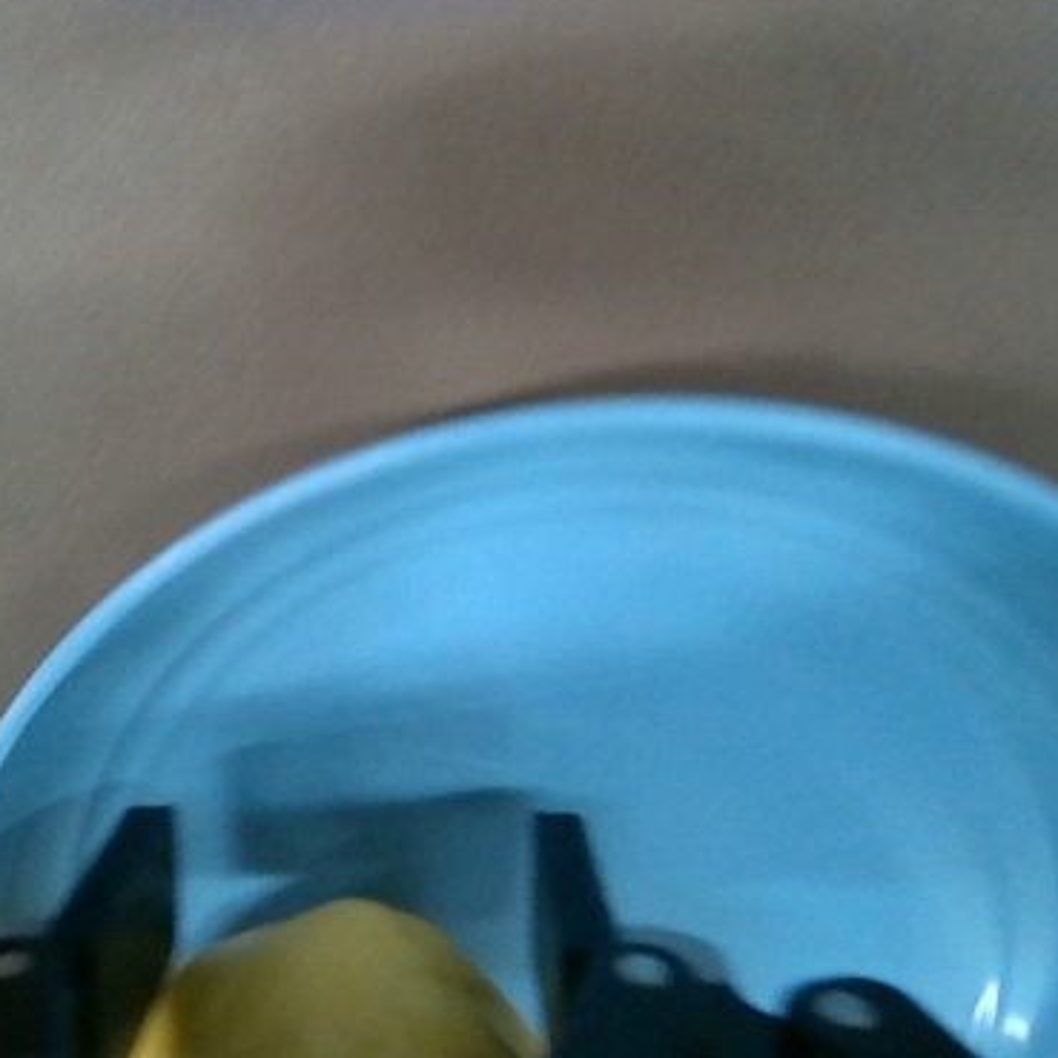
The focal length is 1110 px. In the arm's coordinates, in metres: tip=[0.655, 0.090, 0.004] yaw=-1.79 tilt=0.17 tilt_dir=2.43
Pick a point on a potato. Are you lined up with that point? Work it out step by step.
Potato: at (322, 1036)
Where the gripper would land: (358, 869)
Error right in the image: about 0.000 m
Error up in the image: about -0.003 m
Image right, in the arm's axes = (cos(yaw), sin(yaw)) = (cos(-1.79), sin(-1.79)) = (-0.217, -0.976)
Image up, in the arm's axes = (-sin(yaw), cos(yaw)) = (0.976, -0.217)
Move = error right * image right + error up * image up = 0.000 * (-0.217, -0.976) + (-0.003) * (0.976, -0.217) = (-0.003, 0.001) m
Goal = tip + move = (0.655, 0.090) + (-0.003, 0.001) = (0.652, 0.091) m
Distance to move = sqrt((-0.003)^2 + 0.001^2) = 0.003 m
Lined up (within 0.02 m)? 0.003 < 0.02, so yes
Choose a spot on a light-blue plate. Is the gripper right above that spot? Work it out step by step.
Light-blue plate: at (798, 663)
Where the gripper would land: (358, 869)
Error right in the image: about 0.062 m
Error up in the image: about 0.032 m
Image right, in the arm's axes = (cos(yaw), sin(yaw)) = (cos(-1.79), sin(-1.79)) = (-0.217, -0.976)
Image up, in the arm's axes = (-sin(yaw), cos(yaw)) = (0.976, -0.217)
Move = error right * image right + error up * image up = 0.062 * (-0.217, -0.976) + 0.032 * (0.976, -0.217) = (0.018, -0.067) m
Goal = tip + move = (0.655, 0.090) + (0.018, -0.067) = (0.673, 0.023) m
Distance to move = sqrt(0.018^2 + (-0.067)^2) = 0.069 m
Lined up (within 0.02 m)? 0.069 >= 0.02, so no
